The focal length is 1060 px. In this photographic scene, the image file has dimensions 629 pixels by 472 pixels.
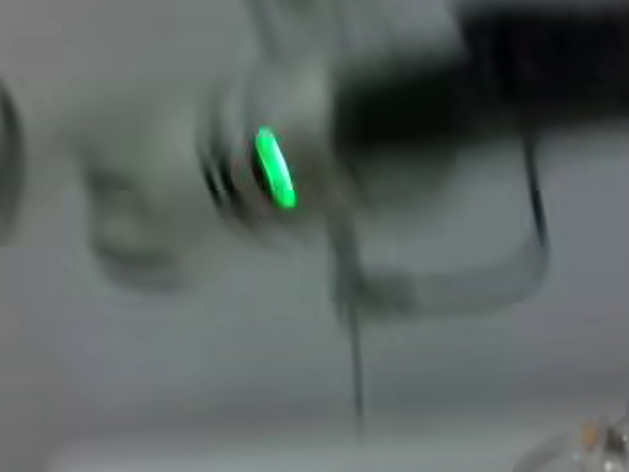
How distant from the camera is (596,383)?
750mm

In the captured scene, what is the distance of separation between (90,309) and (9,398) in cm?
9.0

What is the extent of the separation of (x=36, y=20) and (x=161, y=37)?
7.5 centimetres

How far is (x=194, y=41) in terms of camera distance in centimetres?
65.7

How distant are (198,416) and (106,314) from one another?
9.8cm

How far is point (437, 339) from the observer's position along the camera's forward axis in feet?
2.409

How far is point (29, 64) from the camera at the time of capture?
25.86 inches

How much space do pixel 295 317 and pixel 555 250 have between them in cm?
18.1

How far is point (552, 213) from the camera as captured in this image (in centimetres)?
70.9

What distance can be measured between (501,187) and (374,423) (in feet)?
0.574

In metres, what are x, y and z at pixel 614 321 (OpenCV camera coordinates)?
(0.206, 0.059, 0.737)

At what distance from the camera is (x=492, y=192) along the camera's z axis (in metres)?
0.702

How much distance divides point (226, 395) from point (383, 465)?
0.511 feet

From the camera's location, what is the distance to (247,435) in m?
0.675

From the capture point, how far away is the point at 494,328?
734 mm

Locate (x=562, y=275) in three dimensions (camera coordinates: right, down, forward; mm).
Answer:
(168, 27, 724)

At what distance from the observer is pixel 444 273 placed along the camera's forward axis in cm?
71.9

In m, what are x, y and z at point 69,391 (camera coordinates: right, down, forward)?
(-0.170, 0.108, 0.735)
